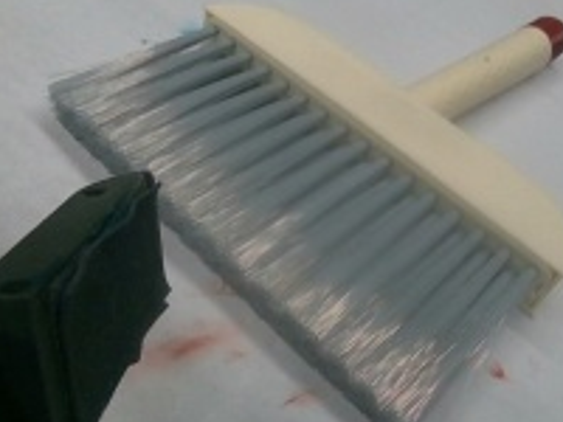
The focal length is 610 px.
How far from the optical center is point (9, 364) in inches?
2.71

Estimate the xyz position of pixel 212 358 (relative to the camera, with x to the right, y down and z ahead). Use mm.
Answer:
(-17, 38, 160)

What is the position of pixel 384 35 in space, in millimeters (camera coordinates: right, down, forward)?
(51, -87, 296)

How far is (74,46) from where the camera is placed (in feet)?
0.77

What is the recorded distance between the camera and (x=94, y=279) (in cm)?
7.8

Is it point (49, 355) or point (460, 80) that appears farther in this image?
point (460, 80)

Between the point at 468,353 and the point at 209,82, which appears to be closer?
the point at 468,353

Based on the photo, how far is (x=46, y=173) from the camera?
0.19 m

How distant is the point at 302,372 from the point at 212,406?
0.083 feet

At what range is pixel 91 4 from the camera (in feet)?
0.85

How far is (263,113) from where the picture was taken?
0.21 m

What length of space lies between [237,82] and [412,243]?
0.277ft

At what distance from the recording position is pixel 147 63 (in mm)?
215

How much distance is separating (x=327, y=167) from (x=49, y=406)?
0.14 metres

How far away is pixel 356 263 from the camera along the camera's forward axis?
0.568ft

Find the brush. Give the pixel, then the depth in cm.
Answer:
(336, 175), 19.5 cm

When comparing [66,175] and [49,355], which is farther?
[66,175]

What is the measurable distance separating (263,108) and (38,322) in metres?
0.15
